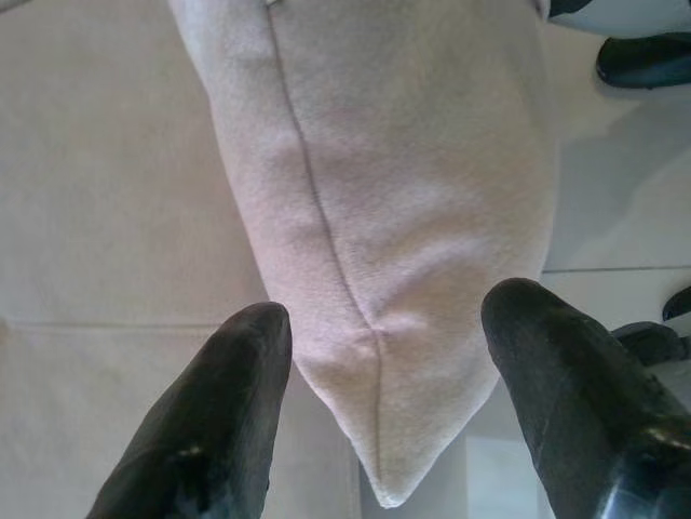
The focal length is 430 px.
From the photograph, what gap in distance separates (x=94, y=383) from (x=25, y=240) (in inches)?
5.37

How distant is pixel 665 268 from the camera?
55.2 cm

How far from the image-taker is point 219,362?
7.1 cm

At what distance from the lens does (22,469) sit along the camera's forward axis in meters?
0.39

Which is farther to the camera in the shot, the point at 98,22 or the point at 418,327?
the point at 98,22

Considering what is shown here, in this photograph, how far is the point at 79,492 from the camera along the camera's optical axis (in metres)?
0.36

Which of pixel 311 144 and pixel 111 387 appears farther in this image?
pixel 111 387

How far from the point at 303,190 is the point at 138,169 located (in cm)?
21.7

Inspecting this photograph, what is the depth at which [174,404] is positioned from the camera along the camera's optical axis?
6.4 cm

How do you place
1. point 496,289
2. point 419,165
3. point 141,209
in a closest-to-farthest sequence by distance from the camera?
point 496,289 → point 419,165 → point 141,209

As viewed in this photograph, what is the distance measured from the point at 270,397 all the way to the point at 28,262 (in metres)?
0.38

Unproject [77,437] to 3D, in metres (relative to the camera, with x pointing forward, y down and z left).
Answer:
(0.355, 0.145, 0.223)

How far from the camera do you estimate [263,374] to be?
75 millimetres

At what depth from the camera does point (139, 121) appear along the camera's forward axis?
0.963ft

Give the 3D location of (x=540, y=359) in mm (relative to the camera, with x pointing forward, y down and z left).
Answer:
(76, 17, -34)

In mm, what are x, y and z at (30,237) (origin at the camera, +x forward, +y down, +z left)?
(357, -21, 263)

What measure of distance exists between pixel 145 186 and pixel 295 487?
0.739ft

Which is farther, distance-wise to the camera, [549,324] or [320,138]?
[320,138]

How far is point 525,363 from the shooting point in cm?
8.1

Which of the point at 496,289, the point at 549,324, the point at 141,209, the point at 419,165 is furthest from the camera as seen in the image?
the point at 141,209

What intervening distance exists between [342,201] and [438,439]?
83mm

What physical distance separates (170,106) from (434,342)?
0.24 meters

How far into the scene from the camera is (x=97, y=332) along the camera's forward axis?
332mm
